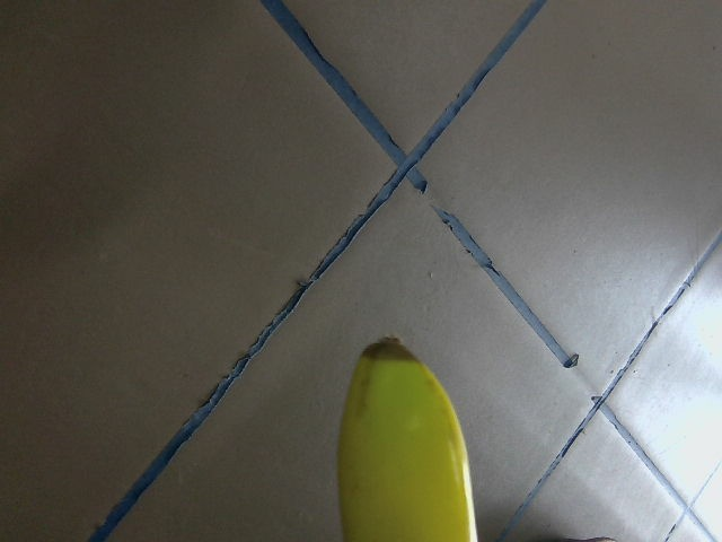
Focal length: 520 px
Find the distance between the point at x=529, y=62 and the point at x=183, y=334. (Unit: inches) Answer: 12.6
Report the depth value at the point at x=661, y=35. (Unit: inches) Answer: 18.3
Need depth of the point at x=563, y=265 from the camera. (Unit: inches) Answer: 19.3
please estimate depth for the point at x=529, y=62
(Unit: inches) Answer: 15.7
